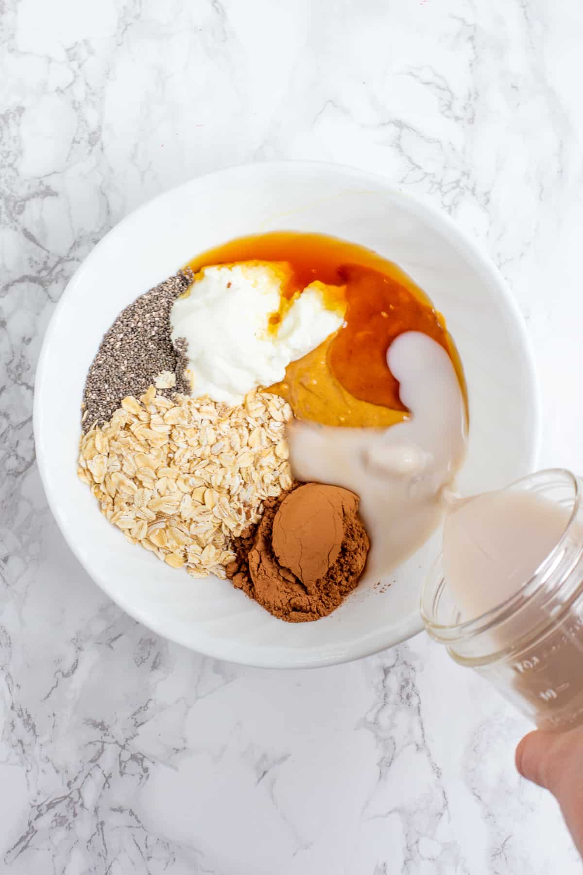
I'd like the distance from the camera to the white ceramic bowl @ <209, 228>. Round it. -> Approximately 17 inches
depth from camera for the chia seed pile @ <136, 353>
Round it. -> Approximately 17 inches
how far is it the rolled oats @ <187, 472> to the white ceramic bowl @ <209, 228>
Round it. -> Approximately 4 inches
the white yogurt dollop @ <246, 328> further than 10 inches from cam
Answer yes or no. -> Yes
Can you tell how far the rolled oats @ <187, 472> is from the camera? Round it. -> Approximately 17 inches
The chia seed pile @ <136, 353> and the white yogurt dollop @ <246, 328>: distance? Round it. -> Approximately 2 inches
